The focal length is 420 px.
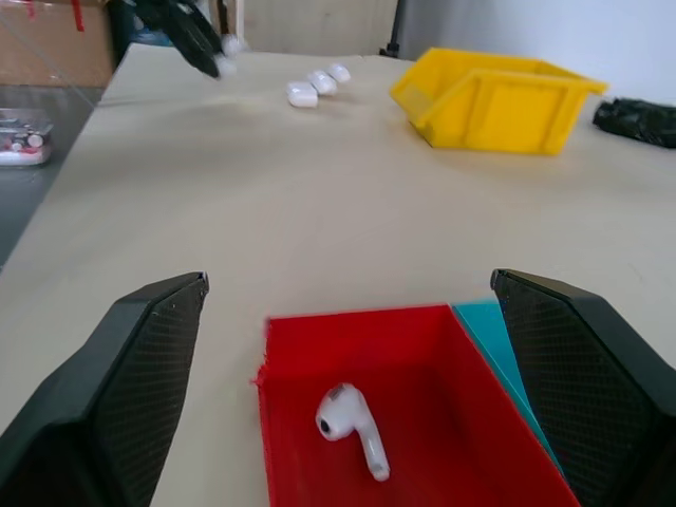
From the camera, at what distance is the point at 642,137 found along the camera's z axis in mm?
553

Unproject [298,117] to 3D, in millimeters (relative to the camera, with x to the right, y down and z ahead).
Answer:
(-38, -152, 471)

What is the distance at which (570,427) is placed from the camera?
0.071 m

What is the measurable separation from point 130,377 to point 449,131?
42.1 cm

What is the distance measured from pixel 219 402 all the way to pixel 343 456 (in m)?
0.053

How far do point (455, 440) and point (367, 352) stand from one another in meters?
0.049

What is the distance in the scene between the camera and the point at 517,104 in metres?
0.419

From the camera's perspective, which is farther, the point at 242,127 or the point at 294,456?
the point at 242,127

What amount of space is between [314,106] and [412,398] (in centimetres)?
40.7

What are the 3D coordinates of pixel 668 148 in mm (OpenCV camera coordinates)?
(439, -135, 536)

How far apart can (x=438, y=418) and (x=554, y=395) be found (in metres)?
0.103

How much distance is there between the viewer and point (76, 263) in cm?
22.9

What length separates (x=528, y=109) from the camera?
1.393ft

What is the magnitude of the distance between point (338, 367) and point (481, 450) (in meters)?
0.063

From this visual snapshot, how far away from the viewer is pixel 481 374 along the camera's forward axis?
0.154 metres

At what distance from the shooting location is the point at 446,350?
0.178 metres

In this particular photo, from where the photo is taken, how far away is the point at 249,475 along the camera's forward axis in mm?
143

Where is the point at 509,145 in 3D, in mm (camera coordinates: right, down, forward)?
(192, -115, 448)

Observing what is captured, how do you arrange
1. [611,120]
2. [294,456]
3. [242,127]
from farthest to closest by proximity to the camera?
[611,120] → [242,127] → [294,456]

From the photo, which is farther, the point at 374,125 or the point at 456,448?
the point at 374,125

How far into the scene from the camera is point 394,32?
1144 millimetres

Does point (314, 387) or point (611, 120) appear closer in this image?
point (314, 387)

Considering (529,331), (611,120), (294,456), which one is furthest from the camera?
(611,120)
